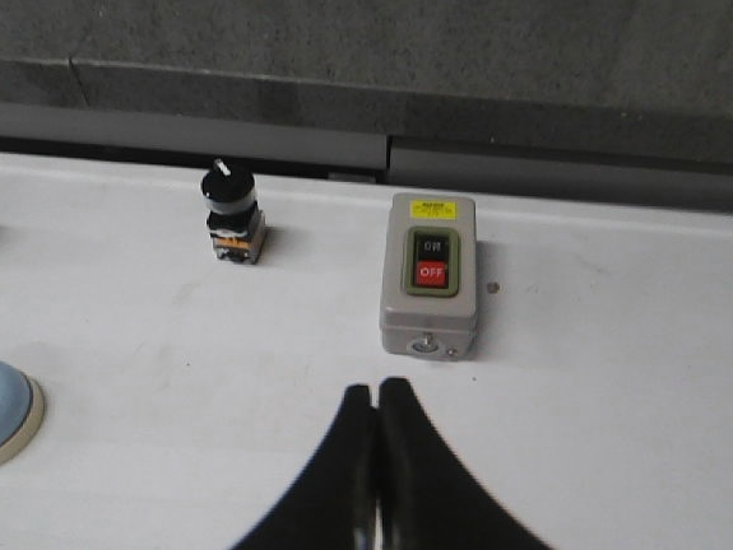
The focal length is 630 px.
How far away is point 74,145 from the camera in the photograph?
52.4cm

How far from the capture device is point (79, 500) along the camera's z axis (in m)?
0.35

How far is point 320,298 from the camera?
17.15 inches

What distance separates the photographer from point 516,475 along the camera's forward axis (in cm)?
36.1

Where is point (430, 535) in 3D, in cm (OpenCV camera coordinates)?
(0.7, 2.8, 6.8)

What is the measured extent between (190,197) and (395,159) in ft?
0.54

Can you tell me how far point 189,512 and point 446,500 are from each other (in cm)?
31.0

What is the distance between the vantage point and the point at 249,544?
0.220 ft

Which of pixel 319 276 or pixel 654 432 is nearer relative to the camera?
pixel 654 432

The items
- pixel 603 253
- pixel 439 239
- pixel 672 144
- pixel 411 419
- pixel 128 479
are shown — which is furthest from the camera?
pixel 603 253

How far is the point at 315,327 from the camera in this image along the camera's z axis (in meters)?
0.42

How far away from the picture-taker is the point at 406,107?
43.2 centimetres

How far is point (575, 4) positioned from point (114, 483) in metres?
0.47

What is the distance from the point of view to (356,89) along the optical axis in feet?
1.40

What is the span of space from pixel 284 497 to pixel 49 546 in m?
0.32

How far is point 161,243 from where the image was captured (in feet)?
1.52

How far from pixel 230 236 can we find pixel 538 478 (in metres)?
0.24

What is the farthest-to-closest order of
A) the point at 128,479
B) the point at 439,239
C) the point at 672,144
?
1. the point at 672,144
2. the point at 439,239
3. the point at 128,479

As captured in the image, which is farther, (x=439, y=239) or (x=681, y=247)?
(x=681, y=247)

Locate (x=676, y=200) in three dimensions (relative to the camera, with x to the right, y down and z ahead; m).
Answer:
(0.242, -0.058, 0.491)

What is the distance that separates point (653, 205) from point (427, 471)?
0.48 meters

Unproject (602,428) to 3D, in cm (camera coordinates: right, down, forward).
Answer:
(14.1, 9.2, 37.9)

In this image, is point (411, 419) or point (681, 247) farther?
point (681, 247)
